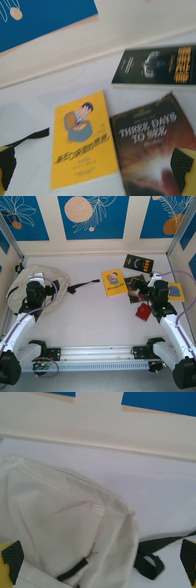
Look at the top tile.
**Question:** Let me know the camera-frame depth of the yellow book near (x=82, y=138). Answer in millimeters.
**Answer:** 352 mm or so.

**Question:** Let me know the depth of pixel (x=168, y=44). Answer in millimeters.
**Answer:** 463 mm or so.

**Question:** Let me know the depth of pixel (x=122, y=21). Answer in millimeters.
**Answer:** 470 mm or so.

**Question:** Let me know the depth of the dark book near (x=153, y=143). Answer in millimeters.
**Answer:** 300 mm or so.

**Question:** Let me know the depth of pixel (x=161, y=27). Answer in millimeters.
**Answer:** 479 mm or so.

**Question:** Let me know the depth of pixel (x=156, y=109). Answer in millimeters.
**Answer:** 340 mm or so.

